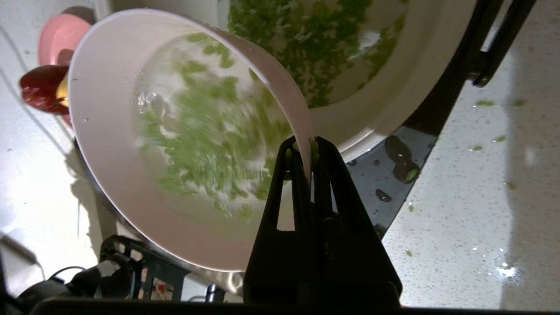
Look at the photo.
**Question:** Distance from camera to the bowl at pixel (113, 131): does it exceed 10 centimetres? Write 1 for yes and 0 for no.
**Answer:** 1

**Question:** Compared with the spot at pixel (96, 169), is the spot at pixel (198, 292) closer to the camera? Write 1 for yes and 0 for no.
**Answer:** 0

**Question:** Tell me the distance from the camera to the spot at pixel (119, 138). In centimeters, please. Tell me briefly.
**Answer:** About 19 centimetres from the camera.

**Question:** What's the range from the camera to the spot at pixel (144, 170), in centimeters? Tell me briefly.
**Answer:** Maybe 20 centimetres.

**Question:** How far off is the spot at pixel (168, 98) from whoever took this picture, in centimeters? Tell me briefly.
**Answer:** Somewhere near 18 centimetres.

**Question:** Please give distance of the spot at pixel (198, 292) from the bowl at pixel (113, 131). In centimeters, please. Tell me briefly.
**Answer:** ~41 centimetres

